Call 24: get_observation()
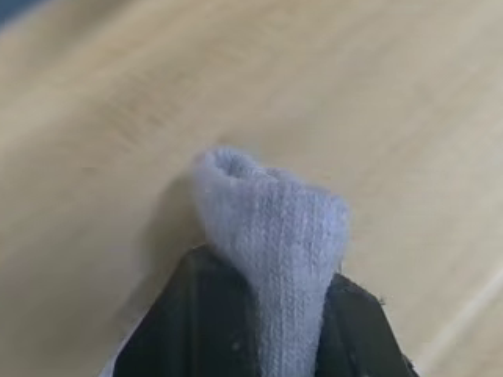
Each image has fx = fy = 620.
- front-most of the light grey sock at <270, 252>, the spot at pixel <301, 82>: light grey sock at <270, 252>
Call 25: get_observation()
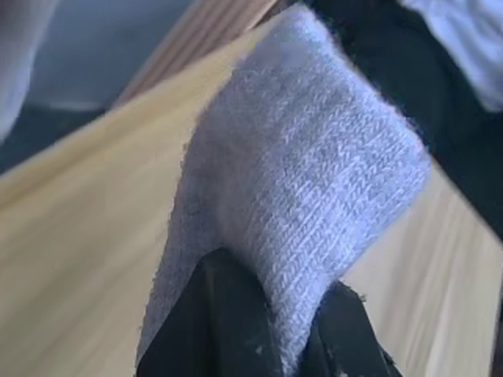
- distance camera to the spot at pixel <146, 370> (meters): 0.067
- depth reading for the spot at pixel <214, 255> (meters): 0.076
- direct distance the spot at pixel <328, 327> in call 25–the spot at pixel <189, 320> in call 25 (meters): 0.016
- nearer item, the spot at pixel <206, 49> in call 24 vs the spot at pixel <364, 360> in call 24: spot at pixel <364, 360> in call 24
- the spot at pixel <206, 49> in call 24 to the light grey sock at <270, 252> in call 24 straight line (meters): 0.096
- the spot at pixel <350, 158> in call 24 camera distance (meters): 0.153
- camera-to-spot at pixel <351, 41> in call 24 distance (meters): 0.170
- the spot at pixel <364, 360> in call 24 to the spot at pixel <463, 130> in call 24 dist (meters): 0.110
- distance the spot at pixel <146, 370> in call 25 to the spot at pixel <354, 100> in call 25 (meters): 0.041
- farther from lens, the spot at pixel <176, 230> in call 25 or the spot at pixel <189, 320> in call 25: spot at pixel <176, 230> in call 25
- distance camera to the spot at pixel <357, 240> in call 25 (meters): 0.078
